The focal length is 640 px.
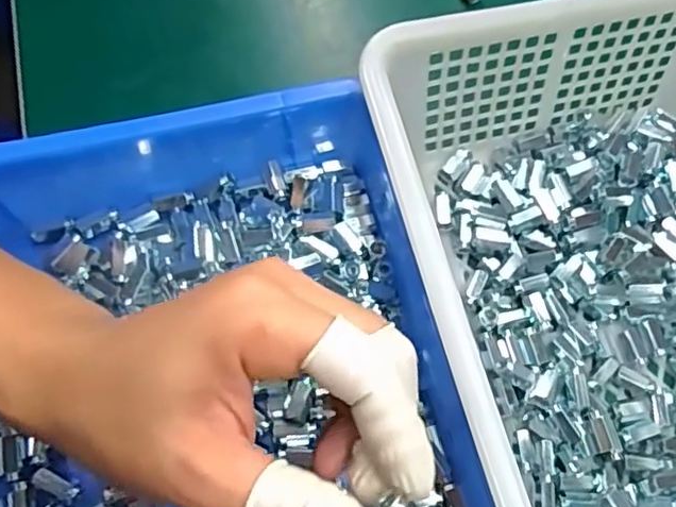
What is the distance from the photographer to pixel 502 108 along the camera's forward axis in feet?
1.232

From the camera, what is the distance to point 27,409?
20.5cm

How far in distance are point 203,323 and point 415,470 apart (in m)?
0.073

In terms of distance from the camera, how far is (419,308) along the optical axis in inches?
13.28

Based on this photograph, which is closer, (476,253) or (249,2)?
(476,253)

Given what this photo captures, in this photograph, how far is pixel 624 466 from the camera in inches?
12.26

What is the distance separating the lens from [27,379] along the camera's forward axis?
0.677 ft

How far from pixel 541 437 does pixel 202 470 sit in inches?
7.99

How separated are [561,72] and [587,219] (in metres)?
0.085

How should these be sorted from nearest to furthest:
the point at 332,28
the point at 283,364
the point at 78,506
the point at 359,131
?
the point at 283,364, the point at 78,506, the point at 359,131, the point at 332,28

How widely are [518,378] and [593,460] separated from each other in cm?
5.8

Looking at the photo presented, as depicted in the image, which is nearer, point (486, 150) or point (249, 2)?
point (486, 150)

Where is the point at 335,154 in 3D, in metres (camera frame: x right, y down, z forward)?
(0.001, -0.056, 0.383)

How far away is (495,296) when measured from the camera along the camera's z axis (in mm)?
341

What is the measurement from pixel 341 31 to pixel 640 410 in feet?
0.989

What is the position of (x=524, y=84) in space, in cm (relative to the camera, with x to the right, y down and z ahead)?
(10.8, -9.5, 36.5)

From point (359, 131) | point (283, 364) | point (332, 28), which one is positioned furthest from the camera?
point (332, 28)

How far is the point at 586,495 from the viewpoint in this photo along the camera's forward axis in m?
0.306

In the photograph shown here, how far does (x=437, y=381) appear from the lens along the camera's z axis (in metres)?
0.326

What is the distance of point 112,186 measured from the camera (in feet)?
1.186

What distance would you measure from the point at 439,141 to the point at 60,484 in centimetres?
26.8

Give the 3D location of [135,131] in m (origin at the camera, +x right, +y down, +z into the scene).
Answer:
(-0.094, -0.057, 0.332)

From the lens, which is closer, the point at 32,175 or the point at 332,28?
the point at 32,175
